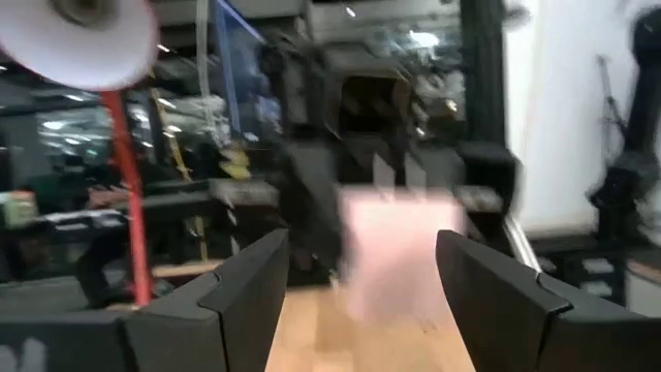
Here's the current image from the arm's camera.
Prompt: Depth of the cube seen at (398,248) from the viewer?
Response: 0.111 m

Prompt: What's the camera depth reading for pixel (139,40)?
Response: 0.338 m

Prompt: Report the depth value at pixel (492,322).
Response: 0.079 m

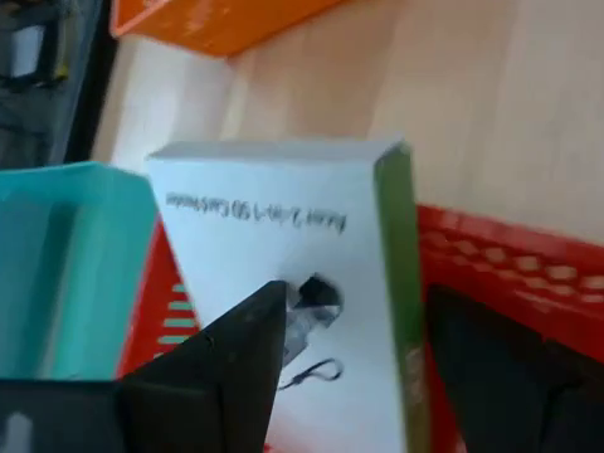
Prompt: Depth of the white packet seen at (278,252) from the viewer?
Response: 0.104 m

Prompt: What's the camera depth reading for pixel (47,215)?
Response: 0.304 m

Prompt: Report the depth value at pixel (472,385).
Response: 0.076 m

